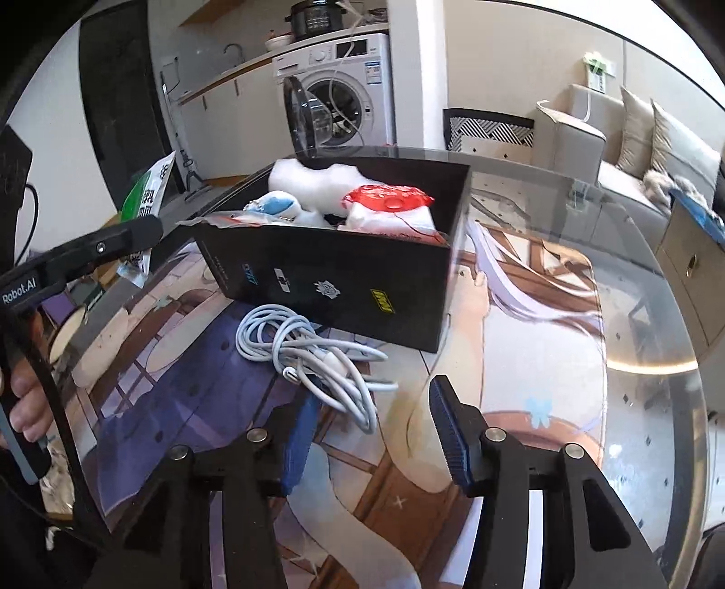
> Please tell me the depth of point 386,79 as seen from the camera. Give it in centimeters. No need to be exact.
approx. 86 centimeters
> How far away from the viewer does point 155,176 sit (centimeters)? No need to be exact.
approx. 11 centimeters
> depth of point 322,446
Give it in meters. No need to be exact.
approx. 0.13 meters
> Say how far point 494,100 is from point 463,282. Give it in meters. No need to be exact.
approx. 1.62 meters
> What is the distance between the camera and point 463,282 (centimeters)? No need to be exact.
approx. 20 centimeters
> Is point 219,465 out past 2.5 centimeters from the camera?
yes
